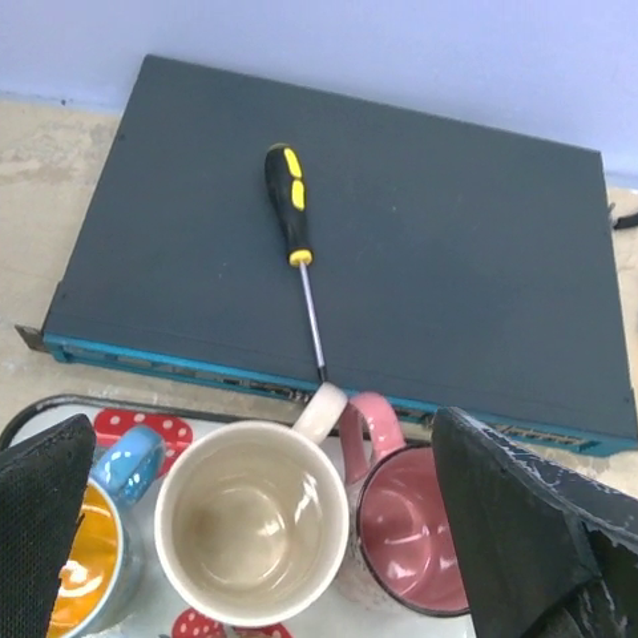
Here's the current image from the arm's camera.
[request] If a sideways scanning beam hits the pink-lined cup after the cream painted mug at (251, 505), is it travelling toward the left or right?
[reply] right
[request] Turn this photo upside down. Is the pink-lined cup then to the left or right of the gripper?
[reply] left
